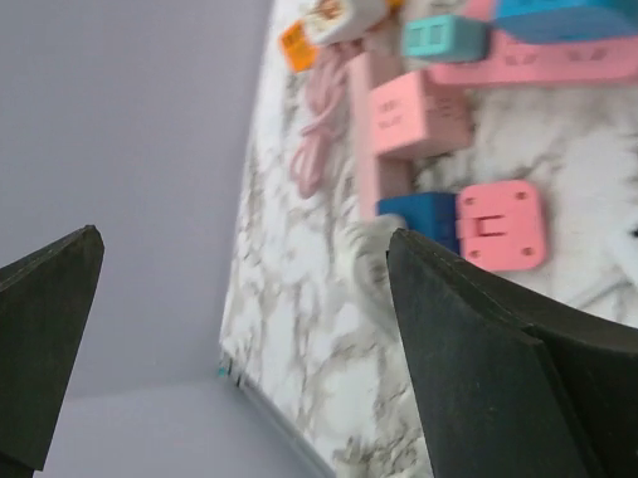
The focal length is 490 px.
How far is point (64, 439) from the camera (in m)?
0.595
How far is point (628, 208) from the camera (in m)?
0.310
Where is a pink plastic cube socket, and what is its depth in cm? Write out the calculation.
Location: (500, 216)
Edges: (494, 182), (506, 269)
Span in the image = √((506 − 494)² + (269 − 182)²) = 88 px
Actual span ≈ 6.4 cm
Depth = focal length × actual span / span in the image = 490 × 6.4 / 88 = 35.6 cm
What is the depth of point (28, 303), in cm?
10.4
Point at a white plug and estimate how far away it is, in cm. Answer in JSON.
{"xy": [344, 0], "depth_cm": 43.1}
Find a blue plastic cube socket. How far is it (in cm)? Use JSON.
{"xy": [587, 6], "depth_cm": 23.8}
